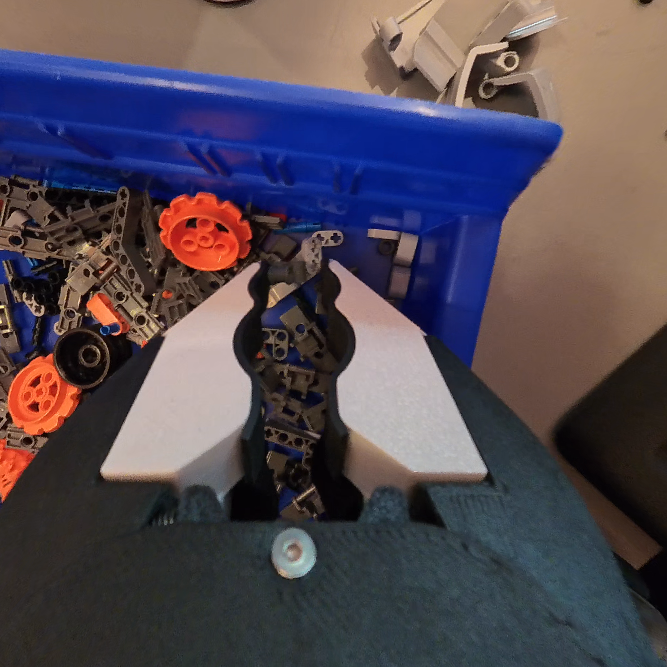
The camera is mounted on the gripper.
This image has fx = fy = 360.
Q: How far back from the lens is the blue bin located at 192,113? Report lengths in inches.
A: Maybe 3.3 in.
Q: Need to know the nearer one: the orange wheel located at 205,231 or point 321,312.
A: That's the orange wheel located at 205,231.
Q: Give the depth of point 281,230 relative to the camera. Report lengths in inches.
A: 6.6 in from the camera.
Q: For this image, is the camera closer to point 542,255 or not, when compared with point 501,19?
A: no
Q: So is point 340,404 further from the camera than 1.8 in, would you say?
A: yes
Q: Estimate depth: point 478,159. Report lengths in inches.
A: Looks like 3.5 in.
Q: Find the distance between point 157,24 and the camera. Report lengths in inches.
A: Looks like 6.2 in.
